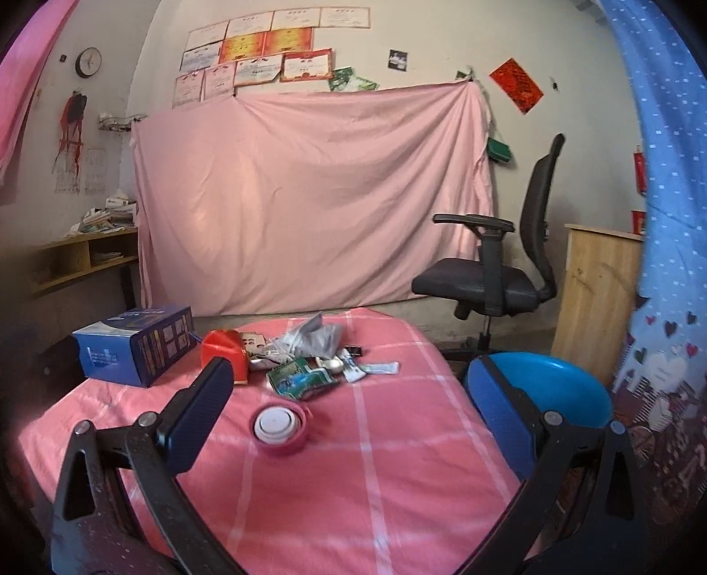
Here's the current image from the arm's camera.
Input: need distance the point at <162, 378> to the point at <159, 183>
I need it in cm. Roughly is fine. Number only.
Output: 129
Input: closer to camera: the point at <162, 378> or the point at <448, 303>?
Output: point at <162, 378>
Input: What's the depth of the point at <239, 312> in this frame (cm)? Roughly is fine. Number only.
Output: 134
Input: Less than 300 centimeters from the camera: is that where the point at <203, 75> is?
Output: Yes
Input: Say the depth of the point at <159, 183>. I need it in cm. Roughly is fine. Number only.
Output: 110
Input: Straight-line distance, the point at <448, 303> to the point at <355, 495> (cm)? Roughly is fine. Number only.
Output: 136
